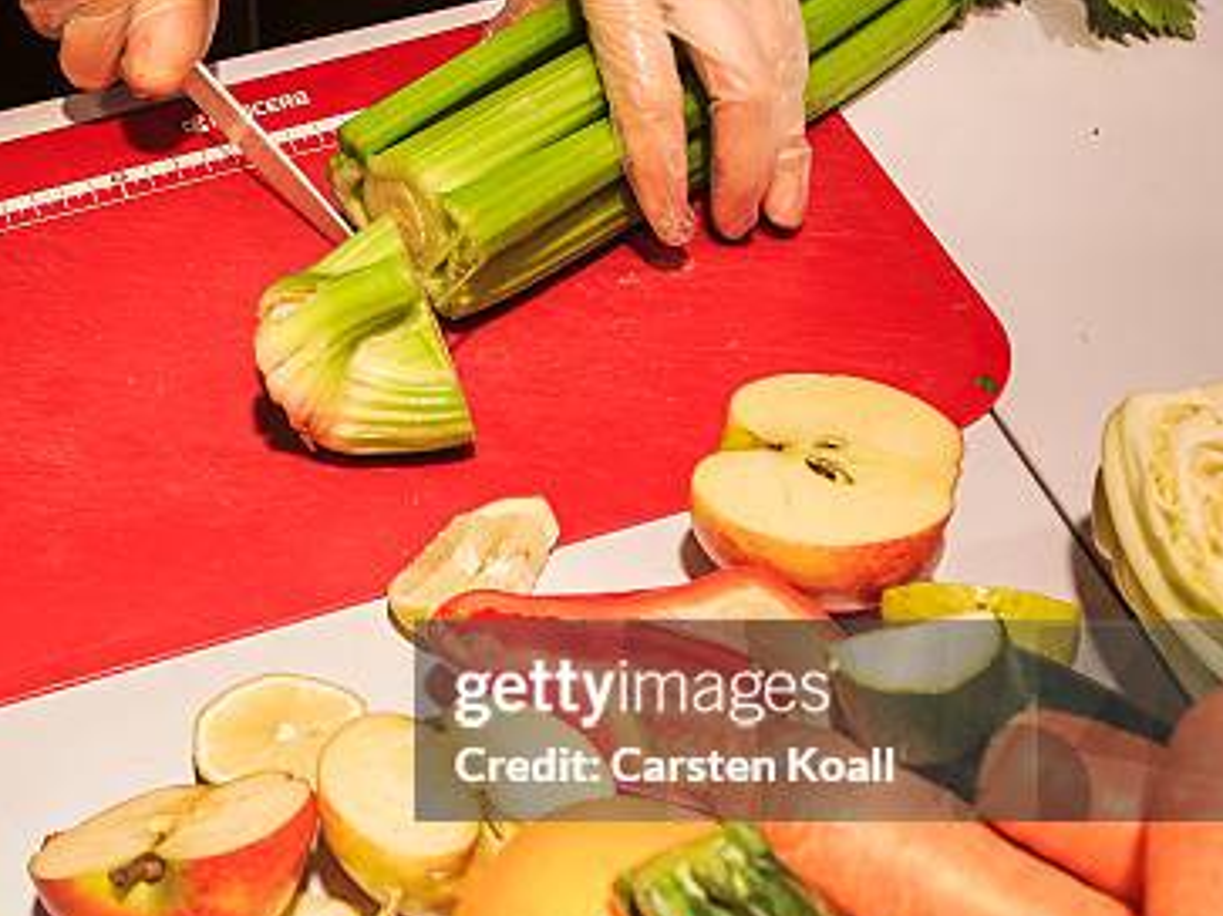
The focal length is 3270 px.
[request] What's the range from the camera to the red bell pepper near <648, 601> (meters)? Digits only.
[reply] 0.925
